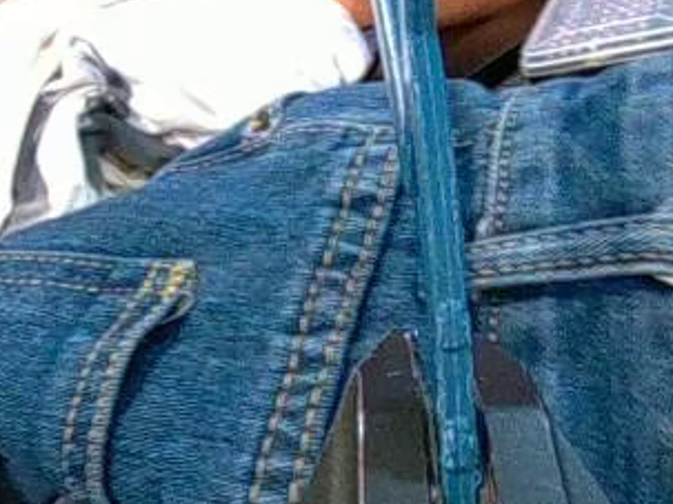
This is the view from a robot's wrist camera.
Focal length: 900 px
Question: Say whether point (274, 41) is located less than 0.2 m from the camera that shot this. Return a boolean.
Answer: false

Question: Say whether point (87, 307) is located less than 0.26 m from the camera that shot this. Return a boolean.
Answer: true

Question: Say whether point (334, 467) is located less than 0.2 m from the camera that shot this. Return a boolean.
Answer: true

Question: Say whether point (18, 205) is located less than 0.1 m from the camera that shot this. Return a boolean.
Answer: false

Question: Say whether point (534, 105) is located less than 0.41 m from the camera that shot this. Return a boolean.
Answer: true

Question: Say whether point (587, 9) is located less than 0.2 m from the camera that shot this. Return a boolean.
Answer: false

